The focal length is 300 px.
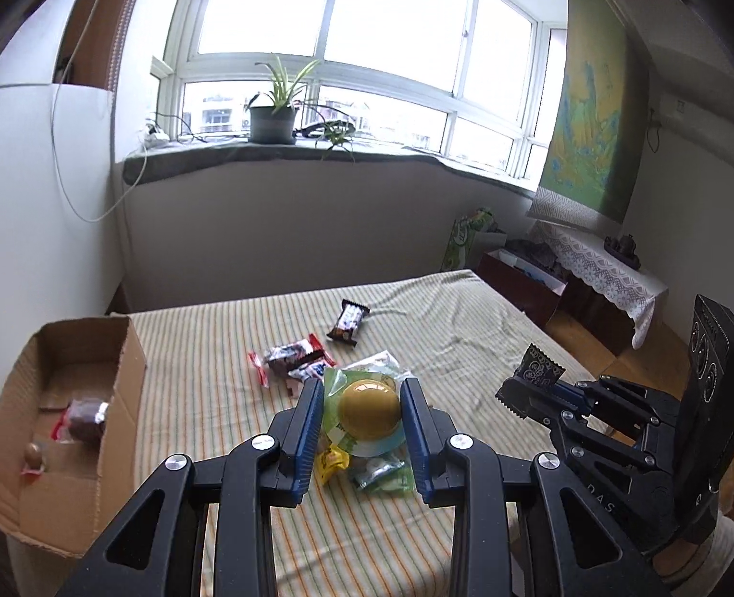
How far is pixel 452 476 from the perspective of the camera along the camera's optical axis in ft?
0.219

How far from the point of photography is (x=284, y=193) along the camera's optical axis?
73.6cm

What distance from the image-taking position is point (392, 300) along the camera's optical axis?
477 millimetres

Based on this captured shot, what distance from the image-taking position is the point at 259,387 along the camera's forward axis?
0.290 metres

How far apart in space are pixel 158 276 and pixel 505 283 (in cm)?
107.9

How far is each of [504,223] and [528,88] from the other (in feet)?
4.875

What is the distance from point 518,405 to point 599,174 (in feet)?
5.991

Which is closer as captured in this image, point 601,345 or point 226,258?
point 226,258

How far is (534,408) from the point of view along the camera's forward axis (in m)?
0.138

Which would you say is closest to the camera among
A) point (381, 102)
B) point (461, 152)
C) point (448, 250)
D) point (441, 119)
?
point (448, 250)

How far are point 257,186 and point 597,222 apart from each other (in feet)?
6.334

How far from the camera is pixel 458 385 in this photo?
336 mm

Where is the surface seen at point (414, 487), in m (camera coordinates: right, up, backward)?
(0.042, -0.164, -0.219)

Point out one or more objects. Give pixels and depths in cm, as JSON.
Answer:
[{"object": "cup snack", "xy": [367, 408], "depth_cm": 10.9}, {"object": "bed", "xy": [464, 336], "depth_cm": 42.5}, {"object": "windowsill", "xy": [214, 158], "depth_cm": 61.0}]

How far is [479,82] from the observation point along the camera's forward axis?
147.3cm

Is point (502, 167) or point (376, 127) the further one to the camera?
point (502, 167)

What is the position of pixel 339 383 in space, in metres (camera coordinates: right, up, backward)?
(-0.012, -0.037, -0.124)

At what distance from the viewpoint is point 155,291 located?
0.712 meters
